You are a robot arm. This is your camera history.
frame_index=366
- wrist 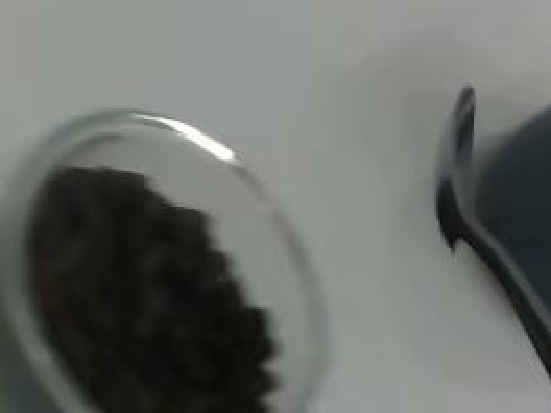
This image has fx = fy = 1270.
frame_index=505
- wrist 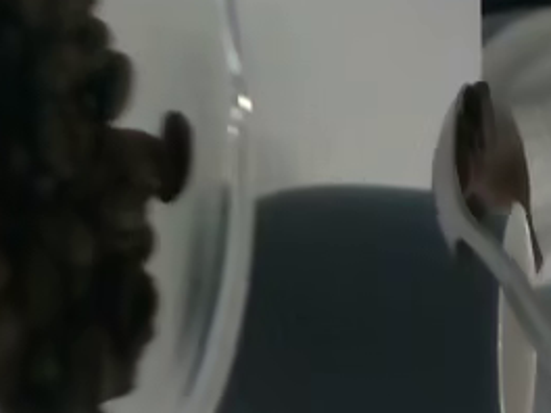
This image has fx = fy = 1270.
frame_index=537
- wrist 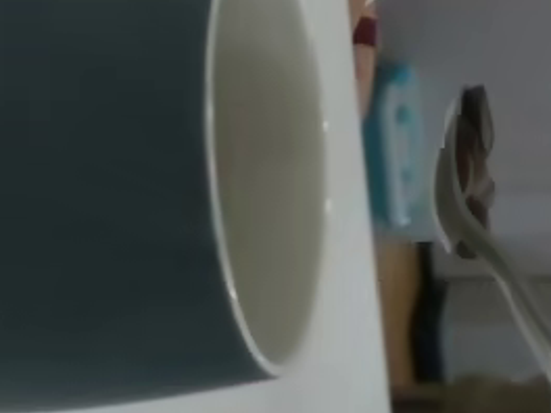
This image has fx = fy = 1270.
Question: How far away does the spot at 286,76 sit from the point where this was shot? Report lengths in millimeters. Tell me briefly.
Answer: It's roughly 254 millimeters from the lens.

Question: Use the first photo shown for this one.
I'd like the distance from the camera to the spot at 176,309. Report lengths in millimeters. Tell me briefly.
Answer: The depth is 286 millimeters.

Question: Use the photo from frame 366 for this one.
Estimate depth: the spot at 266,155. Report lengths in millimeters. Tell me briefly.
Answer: Around 436 millimeters.

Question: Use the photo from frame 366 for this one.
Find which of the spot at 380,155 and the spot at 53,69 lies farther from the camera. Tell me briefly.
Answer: Farther: the spot at 380,155

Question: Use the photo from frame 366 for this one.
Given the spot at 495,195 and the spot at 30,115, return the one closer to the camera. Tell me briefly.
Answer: The spot at 30,115.

